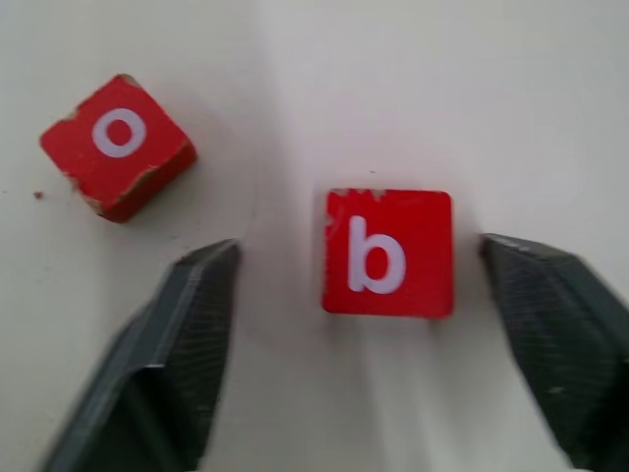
Is pixel column 93, row 294 at less than 0.21 meters from the camera? Reply YES or NO. -> YES
If I drew a straight line from pixel column 498, row 298 to pixel column 362, row 290, how long would it be? -> Around 0.031 meters
Is pixel column 362, row 290 more than 0.054 meters from where the picture was taken? Reply YES or NO. -> YES
In this picture, how far from the camera is pixel column 184, row 222? -> Around 0.105 meters
